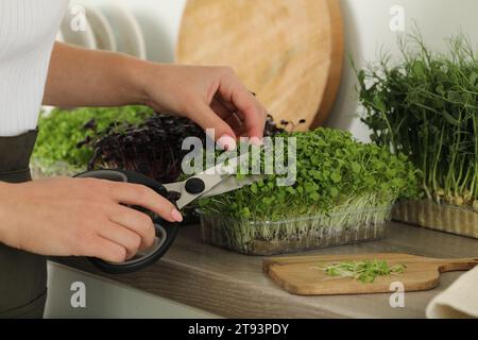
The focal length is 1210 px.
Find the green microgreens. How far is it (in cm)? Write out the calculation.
Location: (322, 182)
Edges: (201, 205), (409, 163)
Size in the image = √((409 − 201)² + (205 − 163)²) = 212 px
Actual size ≈ 19.1 cm
Depth = focal length × actual size ÷ size in the image = 1210 × 19.1 ÷ 212 = 109.0 cm
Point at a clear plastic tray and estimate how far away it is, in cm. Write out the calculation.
Location: (294, 231)
Edges: (203, 237), (388, 224)
Size in the image = √((388 − 203)² + (237 − 224)²) = 185 px
Actual size ≈ 16.8 cm
Depth = focal length × actual size ÷ size in the image = 1210 × 16.8 ÷ 185 = 109.9 cm
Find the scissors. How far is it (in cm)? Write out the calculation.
Location: (167, 190)
Edges: (90, 258), (248, 156)
Size in the image = √((248 − 90)² + (258 − 156)²) = 188 px
Actual size ≈ 15.9 cm
Depth = focal length × actual size ÷ size in the image = 1210 × 15.9 ÷ 188 = 102.3 cm
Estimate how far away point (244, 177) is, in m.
1.047
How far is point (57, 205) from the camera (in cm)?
93.8
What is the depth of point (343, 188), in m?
1.099
